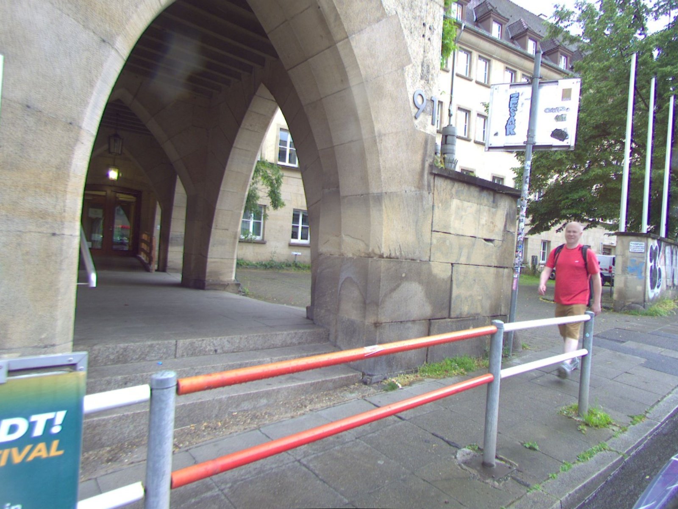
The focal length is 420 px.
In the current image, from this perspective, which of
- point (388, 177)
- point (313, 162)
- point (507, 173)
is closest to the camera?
point (388, 177)

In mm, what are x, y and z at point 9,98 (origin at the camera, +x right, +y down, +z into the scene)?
(-1749, -797, 2258)

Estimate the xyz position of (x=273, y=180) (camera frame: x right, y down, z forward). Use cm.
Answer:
(-137, -148, 883)

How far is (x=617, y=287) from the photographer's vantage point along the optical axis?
33.2 ft

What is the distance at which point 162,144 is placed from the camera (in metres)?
8.10

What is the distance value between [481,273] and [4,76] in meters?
4.73

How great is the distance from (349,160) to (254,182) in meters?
4.46

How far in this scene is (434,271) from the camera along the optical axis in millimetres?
4646

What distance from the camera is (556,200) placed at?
60.0 ft

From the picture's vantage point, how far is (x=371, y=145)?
13.2ft

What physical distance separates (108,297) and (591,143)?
2087cm

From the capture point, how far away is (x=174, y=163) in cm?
824

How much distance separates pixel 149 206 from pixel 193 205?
29.0ft

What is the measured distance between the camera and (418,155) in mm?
4402

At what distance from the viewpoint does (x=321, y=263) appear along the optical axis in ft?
15.9

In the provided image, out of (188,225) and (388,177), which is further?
(188,225)

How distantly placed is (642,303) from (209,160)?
10200 mm

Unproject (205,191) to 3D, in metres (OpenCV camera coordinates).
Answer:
(-2.53, -1.16, 8.01)

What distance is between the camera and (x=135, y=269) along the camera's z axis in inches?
451

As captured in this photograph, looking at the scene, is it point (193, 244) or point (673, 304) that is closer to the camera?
point (193, 244)

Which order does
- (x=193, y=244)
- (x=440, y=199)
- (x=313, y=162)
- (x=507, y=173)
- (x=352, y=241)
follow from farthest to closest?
(x=507, y=173) > (x=193, y=244) > (x=313, y=162) > (x=440, y=199) > (x=352, y=241)

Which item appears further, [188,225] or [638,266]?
[638,266]

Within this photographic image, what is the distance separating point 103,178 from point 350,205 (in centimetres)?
1430
